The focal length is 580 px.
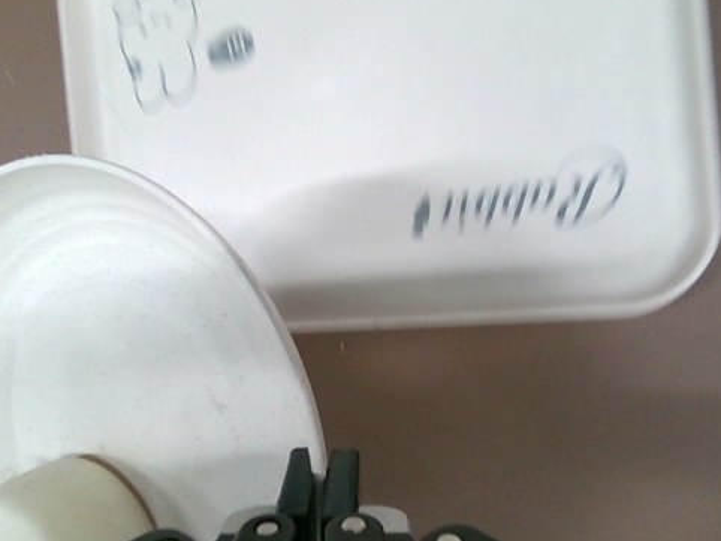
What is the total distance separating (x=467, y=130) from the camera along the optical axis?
0.785ft

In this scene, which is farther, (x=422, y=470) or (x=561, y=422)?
(x=422, y=470)

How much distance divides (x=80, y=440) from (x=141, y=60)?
20.3 cm

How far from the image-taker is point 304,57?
26.7 cm

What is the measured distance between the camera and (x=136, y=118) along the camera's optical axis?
31.1 cm

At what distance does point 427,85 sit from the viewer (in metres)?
0.245

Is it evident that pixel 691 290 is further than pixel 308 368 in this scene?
No

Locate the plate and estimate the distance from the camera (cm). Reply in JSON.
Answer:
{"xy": [90, 329], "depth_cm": 19.0}

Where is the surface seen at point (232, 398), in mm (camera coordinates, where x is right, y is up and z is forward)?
(-38, -38, 172)

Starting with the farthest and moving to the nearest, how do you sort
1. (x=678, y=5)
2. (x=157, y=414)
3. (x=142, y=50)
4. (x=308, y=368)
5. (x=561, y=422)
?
(x=142, y=50) > (x=308, y=368) > (x=561, y=422) > (x=678, y=5) > (x=157, y=414)

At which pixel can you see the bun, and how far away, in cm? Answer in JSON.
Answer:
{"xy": [45, 514], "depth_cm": 19.4}

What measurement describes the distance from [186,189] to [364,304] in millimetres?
115

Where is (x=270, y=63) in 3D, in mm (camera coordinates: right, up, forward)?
(-43, 99, 275)

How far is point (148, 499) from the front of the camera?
7.57 inches

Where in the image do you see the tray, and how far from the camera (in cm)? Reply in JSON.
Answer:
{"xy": [448, 105], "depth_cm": 24.2}

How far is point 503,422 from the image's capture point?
0.801ft

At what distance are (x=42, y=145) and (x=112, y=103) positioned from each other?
62 mm

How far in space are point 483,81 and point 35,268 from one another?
181 mm

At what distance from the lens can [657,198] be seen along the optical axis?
0.697 ft

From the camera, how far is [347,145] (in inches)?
10.30
